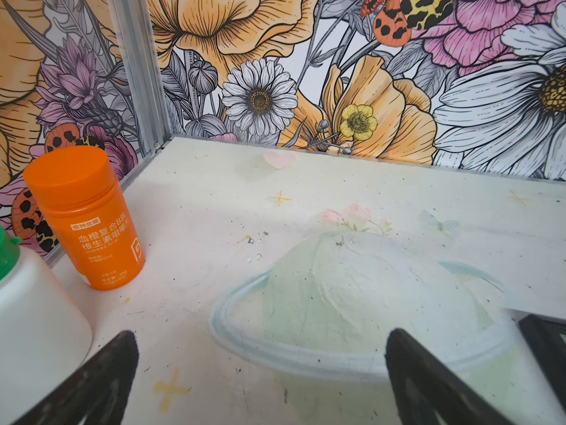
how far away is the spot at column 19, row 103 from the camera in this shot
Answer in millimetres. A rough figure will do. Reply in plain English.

It's 235 millimeters away.

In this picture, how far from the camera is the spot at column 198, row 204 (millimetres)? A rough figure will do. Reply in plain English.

I'd estimate 315 millimeters.

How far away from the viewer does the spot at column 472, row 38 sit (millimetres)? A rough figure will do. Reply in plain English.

That's 350 millimeters.

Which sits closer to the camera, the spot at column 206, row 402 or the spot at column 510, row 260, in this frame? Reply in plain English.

The spot at column 206, row 402 is the nearer one.

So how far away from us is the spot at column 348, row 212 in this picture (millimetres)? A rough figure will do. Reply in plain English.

328 millimeters, roughly.

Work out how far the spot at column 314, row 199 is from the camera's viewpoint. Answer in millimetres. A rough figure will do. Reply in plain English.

Approximately 341 millimeters.

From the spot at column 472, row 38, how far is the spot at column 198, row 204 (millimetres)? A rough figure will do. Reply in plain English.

Roughly 413 millimeters.

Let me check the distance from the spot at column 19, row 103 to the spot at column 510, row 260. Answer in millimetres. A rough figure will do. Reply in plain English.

Roughly 529 millimeters in a straight line.

